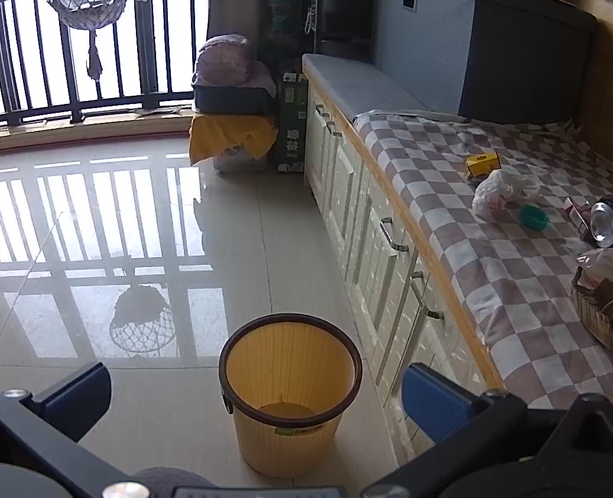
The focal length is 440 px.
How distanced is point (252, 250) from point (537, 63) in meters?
1.021

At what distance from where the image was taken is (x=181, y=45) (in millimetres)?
2051

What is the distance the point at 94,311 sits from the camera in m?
1.149

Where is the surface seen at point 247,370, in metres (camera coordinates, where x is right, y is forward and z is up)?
(-0.114, 0.842, -0.239)

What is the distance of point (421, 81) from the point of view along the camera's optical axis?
1092 mm

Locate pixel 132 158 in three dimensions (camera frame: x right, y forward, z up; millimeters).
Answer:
(-830, 1983, 444)

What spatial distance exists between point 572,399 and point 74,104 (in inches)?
98.01

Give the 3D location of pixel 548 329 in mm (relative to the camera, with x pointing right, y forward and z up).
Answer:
(270, 430, -85)

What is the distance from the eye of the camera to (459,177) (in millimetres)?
713

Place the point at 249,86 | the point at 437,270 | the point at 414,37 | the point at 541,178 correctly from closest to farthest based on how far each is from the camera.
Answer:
the point at 437,270, the point at 541,178, the point at 414,37, the point at 249,86

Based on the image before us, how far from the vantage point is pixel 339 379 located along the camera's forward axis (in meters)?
0.821

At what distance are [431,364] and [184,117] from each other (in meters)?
1.951

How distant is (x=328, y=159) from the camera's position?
4.507ft

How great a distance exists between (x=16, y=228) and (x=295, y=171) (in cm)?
118.3

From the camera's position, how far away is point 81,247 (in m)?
1.391

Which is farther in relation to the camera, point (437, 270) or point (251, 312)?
point (251, 312)

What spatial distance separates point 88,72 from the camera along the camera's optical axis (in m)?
1.499

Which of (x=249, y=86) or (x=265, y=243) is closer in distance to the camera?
(x=265, y=243)

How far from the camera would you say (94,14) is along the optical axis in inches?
50.93

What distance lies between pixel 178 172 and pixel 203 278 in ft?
2.461

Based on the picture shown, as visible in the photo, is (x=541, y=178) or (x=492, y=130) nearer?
(x=541, y=178)

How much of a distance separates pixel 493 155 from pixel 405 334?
1.141 feet

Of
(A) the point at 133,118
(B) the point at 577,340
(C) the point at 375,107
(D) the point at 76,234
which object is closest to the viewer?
(B) the point at 577,340
